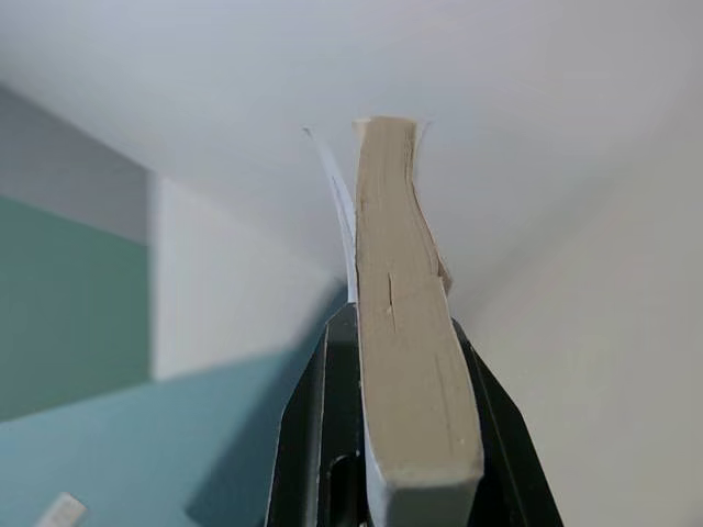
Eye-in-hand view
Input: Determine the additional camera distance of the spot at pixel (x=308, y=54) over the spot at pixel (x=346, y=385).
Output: About 77.3 cm further away.
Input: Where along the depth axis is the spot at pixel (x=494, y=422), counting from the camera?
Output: Roughly 6.6 cm.
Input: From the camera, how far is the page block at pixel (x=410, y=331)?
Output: 7.1 cm from the camera.
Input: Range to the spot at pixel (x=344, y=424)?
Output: It's 6.3 cm away.
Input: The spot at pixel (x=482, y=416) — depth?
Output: That's 6.6 cm.
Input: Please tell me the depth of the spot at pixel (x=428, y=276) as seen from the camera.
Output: Around 8.0 cm.
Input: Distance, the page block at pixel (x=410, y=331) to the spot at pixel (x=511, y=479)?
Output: 2.5 cm
